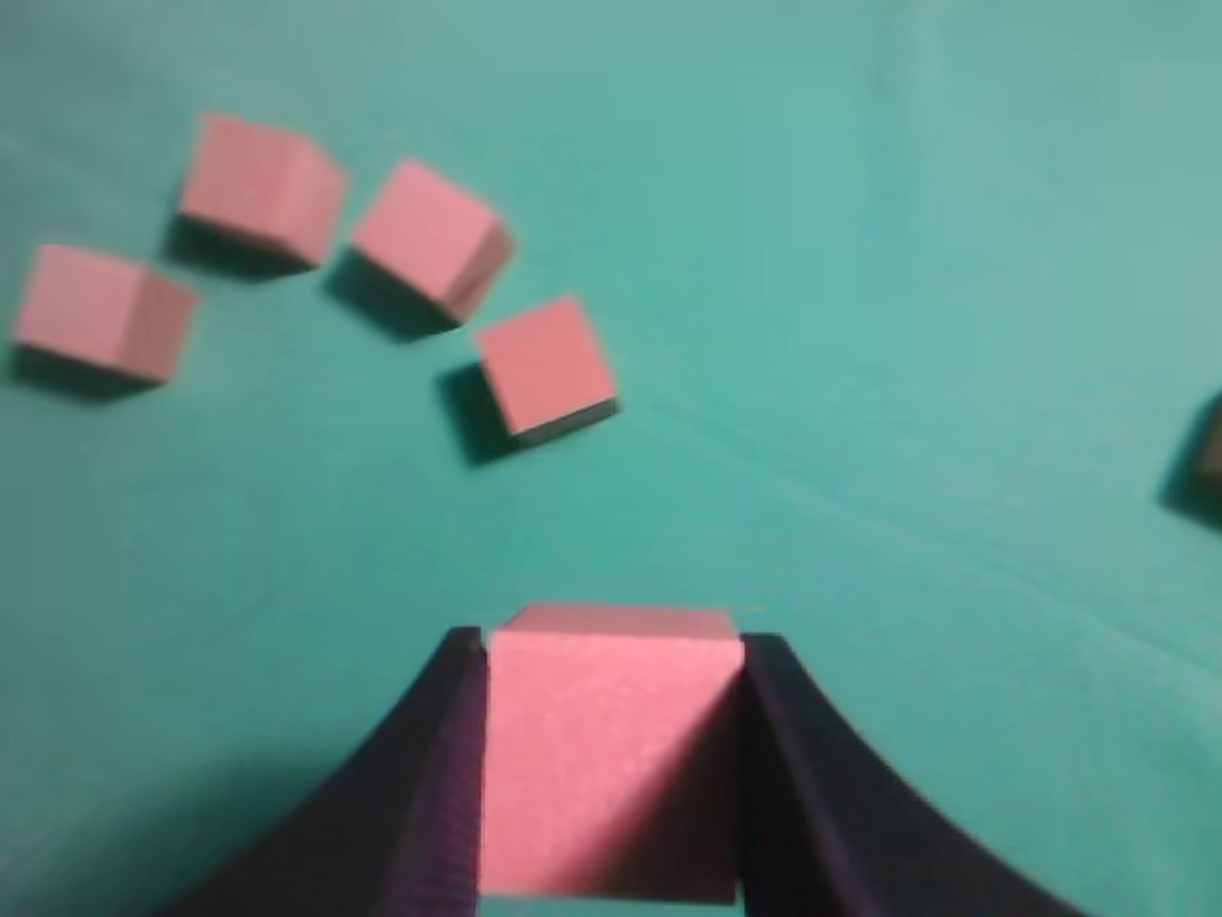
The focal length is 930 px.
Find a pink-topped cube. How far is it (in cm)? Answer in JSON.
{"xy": [264, 186], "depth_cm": 25.9}
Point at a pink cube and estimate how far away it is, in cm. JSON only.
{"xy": [613, 702], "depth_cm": 10.9}
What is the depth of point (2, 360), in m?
0.290
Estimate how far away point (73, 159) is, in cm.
29.6
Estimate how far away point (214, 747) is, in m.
0.273
